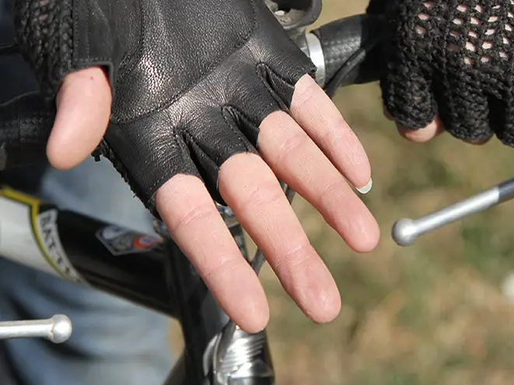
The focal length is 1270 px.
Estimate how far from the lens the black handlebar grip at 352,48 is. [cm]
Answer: 59.5
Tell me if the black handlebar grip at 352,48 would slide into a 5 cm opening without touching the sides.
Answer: Yep.
